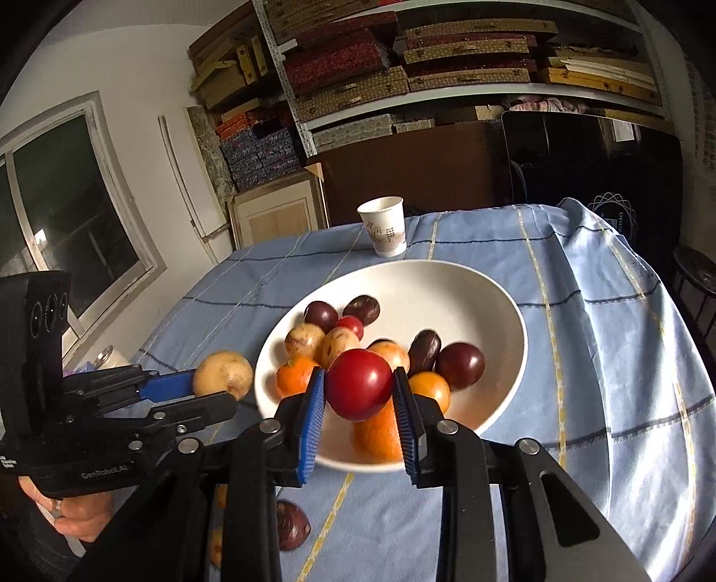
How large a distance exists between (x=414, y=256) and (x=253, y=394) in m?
0.303

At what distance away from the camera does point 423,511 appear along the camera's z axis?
0.479 ft

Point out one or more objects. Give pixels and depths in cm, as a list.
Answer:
- tan fruit [223,375]: 15.6 cm
- red tomato [359,384]: 11.0 cm

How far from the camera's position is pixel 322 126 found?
1.137 m

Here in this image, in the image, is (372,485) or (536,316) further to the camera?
(536,316)

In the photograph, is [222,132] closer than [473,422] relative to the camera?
No

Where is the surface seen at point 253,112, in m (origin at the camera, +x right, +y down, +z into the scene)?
(-0.644, -1.170, 1.277)

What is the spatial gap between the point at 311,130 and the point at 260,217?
554 millimetres

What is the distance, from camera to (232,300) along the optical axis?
47.8cm

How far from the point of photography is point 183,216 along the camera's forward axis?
1248 mm

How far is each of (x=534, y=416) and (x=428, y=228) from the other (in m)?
0.371

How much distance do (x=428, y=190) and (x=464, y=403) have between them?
1.120 m

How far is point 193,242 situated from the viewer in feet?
4.374

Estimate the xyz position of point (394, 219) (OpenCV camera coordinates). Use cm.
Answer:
(5.2, -13.0, 40.1)

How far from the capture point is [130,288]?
1.042m

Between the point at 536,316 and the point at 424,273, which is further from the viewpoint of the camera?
the point at 424,273

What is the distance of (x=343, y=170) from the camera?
1.203 metres

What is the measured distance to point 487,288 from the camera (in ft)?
0.862
